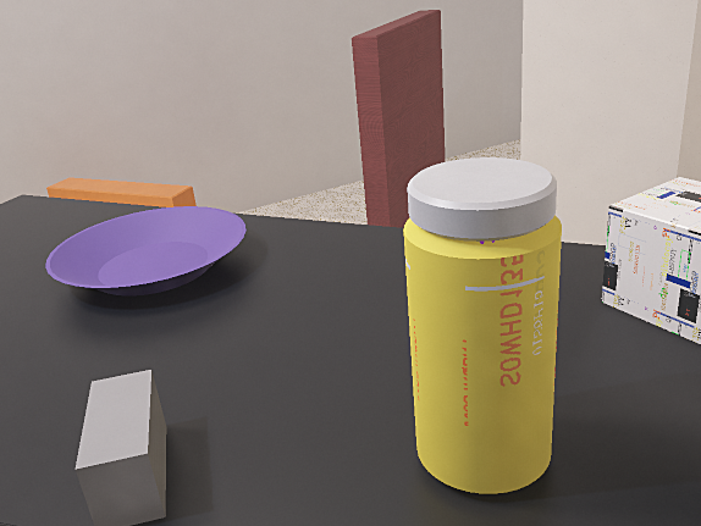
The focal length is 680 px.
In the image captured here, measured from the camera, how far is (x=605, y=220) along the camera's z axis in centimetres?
158.9

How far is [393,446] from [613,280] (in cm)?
18.8

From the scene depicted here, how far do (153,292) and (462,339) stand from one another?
311mm

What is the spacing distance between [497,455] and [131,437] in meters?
0.16

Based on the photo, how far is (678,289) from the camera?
0.39 meters

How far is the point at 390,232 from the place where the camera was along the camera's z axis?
0.58 m

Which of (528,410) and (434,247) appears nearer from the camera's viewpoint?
(434,247)

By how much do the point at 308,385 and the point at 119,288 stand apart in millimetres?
175

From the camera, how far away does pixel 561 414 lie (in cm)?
34.7

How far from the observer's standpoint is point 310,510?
303 millimetres

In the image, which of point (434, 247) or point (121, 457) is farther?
point (121, 457)

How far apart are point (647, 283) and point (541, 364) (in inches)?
6.65

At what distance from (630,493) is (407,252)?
0.14 metres

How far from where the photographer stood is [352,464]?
32.7 cm

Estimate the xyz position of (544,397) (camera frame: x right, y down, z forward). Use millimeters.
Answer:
(80, 56, 284)

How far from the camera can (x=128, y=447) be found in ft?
0.97

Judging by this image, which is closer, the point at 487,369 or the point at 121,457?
the point at 487,369

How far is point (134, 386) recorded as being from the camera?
0.34 metres

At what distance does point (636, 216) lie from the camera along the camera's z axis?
1.309 feet

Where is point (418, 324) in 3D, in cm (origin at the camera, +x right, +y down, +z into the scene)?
(2.8, 2.5, 27.9)

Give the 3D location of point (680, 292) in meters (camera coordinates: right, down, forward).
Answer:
(0.188, 0.017, 0.390)
